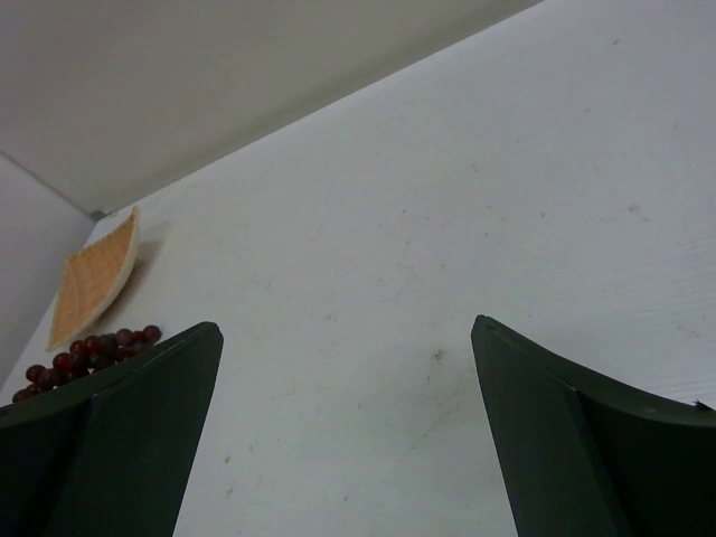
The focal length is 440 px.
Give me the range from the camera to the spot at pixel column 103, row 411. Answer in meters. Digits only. 0.084
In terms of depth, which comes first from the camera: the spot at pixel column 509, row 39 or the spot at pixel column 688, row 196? spot at pixel column 688, row 196
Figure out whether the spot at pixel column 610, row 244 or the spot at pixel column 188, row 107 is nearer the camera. spot at pixel column 610, row 244
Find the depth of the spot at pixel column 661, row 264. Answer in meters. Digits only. 0.276
